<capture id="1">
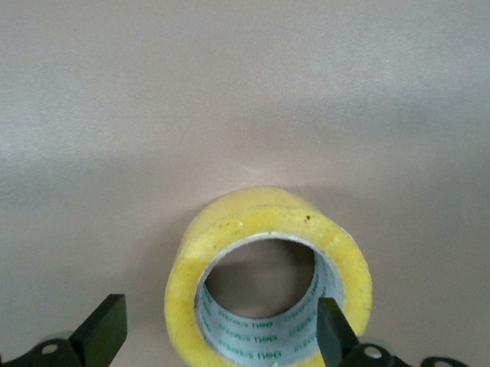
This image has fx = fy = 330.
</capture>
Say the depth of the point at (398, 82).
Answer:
0.197 m
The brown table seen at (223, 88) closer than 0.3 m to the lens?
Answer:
yes
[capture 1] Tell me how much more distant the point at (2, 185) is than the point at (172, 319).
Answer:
0.037 m
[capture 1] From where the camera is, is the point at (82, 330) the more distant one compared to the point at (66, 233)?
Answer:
no
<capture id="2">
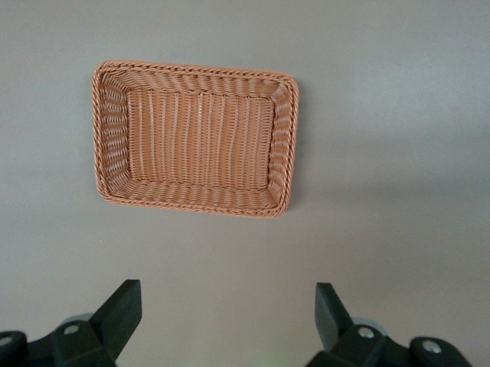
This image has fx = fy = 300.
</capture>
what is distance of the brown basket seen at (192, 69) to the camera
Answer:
0.483 m
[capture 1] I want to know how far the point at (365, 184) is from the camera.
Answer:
0.207 m
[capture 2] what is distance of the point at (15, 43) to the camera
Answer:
0.540 m
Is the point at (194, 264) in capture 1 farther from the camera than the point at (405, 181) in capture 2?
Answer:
no
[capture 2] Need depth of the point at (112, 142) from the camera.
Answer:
0.541 m
